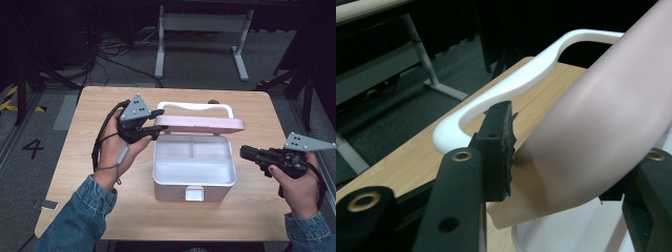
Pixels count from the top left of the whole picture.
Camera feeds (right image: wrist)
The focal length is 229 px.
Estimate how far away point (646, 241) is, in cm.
6.9
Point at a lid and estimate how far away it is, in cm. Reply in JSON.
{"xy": [602, 104], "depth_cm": 7.1}
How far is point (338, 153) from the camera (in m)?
1.408
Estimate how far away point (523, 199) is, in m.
0.094
